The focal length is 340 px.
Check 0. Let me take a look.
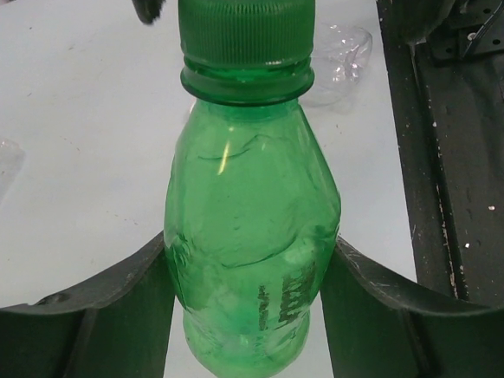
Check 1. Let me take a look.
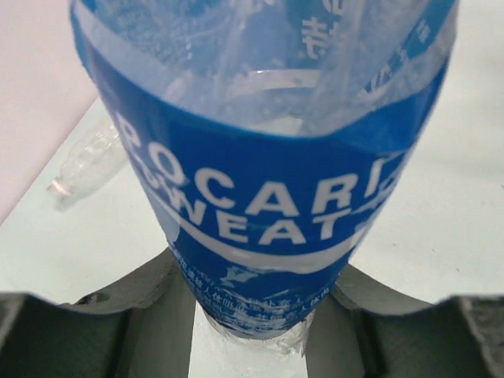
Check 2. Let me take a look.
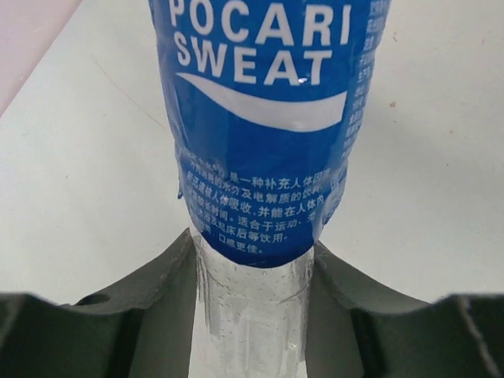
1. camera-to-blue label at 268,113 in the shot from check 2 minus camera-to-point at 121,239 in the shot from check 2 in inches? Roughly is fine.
-11 in
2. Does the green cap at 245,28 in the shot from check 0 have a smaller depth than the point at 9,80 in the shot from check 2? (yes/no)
yes
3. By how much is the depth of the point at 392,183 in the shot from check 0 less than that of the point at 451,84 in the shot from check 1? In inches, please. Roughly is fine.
3 in
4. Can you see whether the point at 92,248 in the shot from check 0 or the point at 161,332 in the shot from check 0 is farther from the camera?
the point at 92,248 in the shot from check 0
